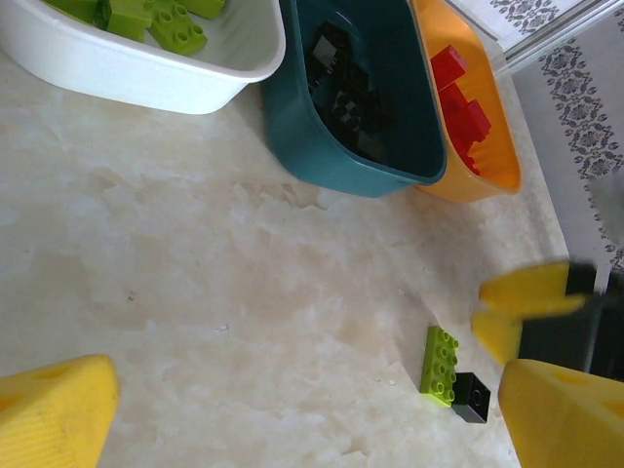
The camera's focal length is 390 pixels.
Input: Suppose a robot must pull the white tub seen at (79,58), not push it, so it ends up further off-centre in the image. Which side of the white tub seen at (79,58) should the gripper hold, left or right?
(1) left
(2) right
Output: (1) left
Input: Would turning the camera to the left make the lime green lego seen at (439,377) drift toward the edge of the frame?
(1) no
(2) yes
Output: (2) yes
